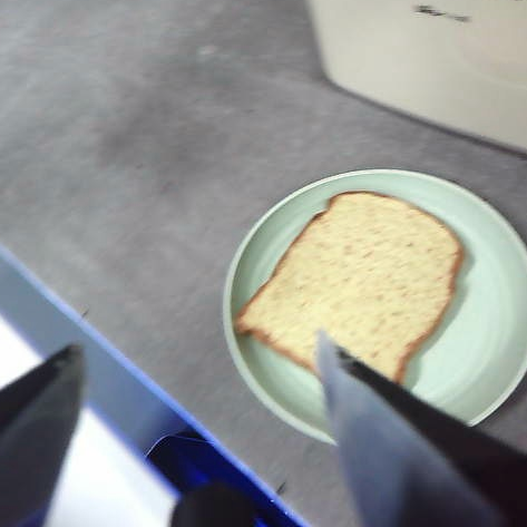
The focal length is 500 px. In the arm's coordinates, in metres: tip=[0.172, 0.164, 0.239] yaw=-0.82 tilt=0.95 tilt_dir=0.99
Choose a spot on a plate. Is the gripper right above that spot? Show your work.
Plate: pixel (475, 360)
Going straight down, the gripper lands at: (315, 474)
Error right in the image: about 0.107 m
Error up in the image: about 0.062 m
Image right, in the arm's axes = (cos(yaw), sin(yaw)) = (cos(-0.82), sin(-0.82)) = (0.682, -0.731)
Image up, in the arm's axes = (-sin(yaw), cos(yaw)) = (0.731, 0.682)
Move = error right * image right + error up * image up = 0.107 * (0.682, -0.731) + 0.062 * (0.731, 0.682) = (0.118, -0.036) m
Goal = tip + move = (0.172, 0.164) + (0.118, -0.036) = (0.290, 0.128) m
Length of the move = sqrt(0.118^2 + (-0.036)^2) = 0.123 m
Lined up (within 0.02 m)? 0.123 >= 0.02, so no
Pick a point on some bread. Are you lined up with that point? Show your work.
Bread: pixel (368, 273)
Going straight down, the gripper lands at: (315, 474)
Error right in the image: about 0.052 m
Error up in the image: about 0.122 m
Image right, in the arm's axes = (cos(yaw), sin(yaw)) = (cos(-0.82), sin(-0.82)) = (0.682, -0.731)
Image up, in the arm's axes = (-sin(yaw), cos(yaw)) = (0.731, 0.682)
Move = error right * image right + error up * image up = 0.052 * (0.682, -0.731) + 0.122 * (0.731, 0.682) = (0.125, 0.045) m
Goal = tip + move = (0.172, 0.164) + (0.125, 0.045) = (0.297, 0.209) m
Length of the move = sqrt(0.125^2 + 0.045^2) = 0.133 m
Lined up (within 0.02 m)? 0.133 >= 0.02, so no
